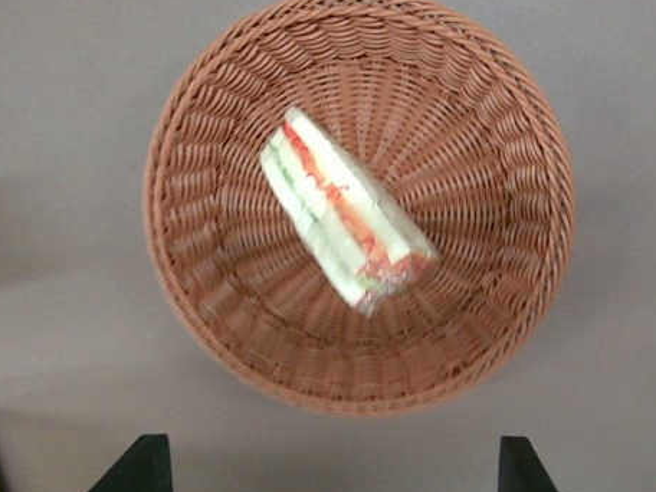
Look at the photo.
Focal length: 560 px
[request] Along the approach direction, how far must the gripper still advance to reach the round reddish-brown wicker basket at (463, 157), in millimeters? Return JSON.
[reply] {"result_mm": 259}
[request] Compute the x-y correction (tool frame, no approach) needed to point the gripper at the round reddish-brown wicker basket at (463, 157). Measure in millimeters. Return JSON. Positive means right and up.
[reply] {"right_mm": 74, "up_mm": 89}
